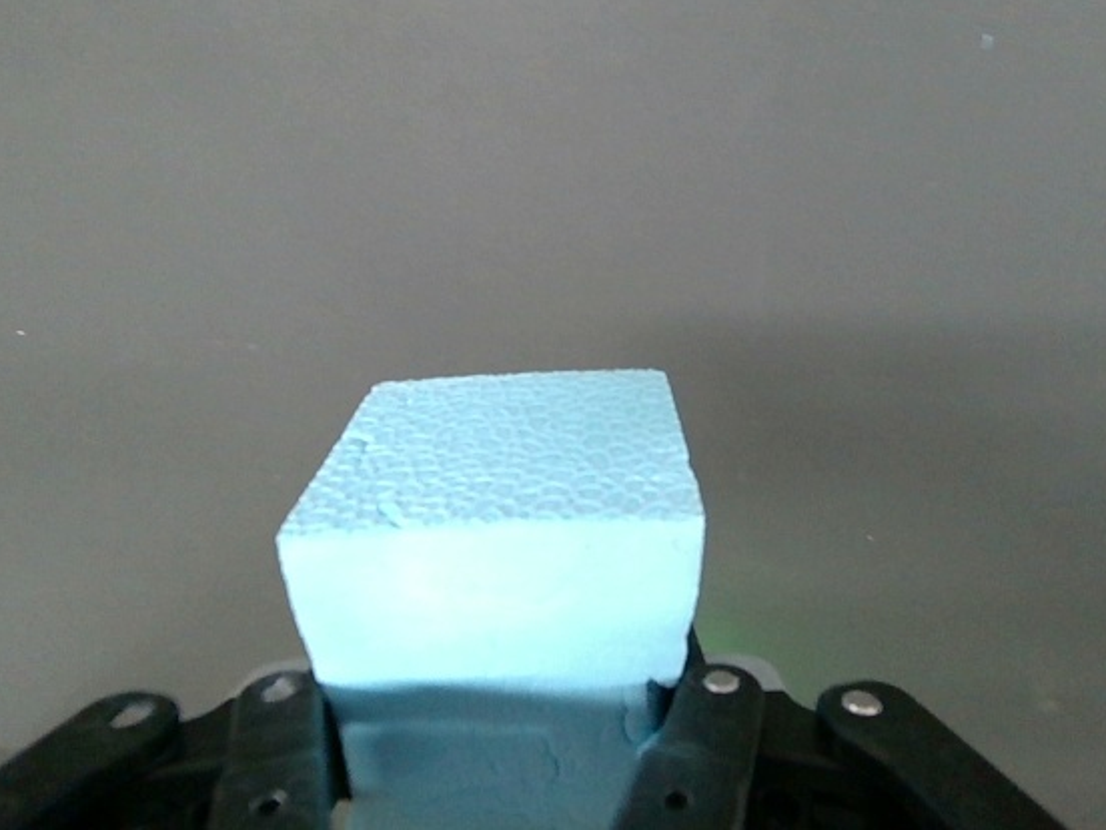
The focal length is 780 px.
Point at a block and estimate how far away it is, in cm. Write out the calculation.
Position in the image: (491, 548)
Edge pixels: (293, 608), (695, 596)
Size in the image = √((695 − 293)² + (608 − 596)²) = 402 px
Physical size ≈ 5.7 cm
Depth = focal length × physical size / size in the image = 780 × 5.7 / 402 = 11.1 cm
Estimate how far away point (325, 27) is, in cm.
50.8
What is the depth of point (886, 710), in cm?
10.5
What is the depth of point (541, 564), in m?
0.107
